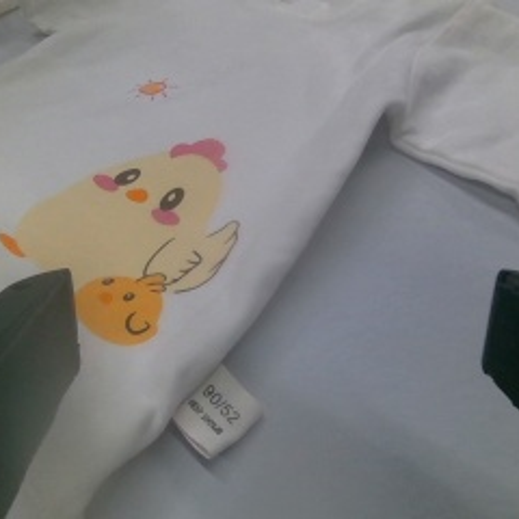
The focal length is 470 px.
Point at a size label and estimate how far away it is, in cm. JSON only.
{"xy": [219, 411], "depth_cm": 14.5}
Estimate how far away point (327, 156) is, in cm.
19.4
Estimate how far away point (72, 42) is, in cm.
34.4
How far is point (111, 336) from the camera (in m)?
0.157
